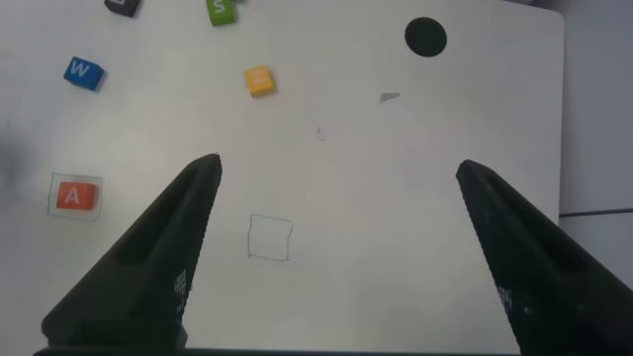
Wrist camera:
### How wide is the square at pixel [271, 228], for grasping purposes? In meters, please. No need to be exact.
around 0.05 m

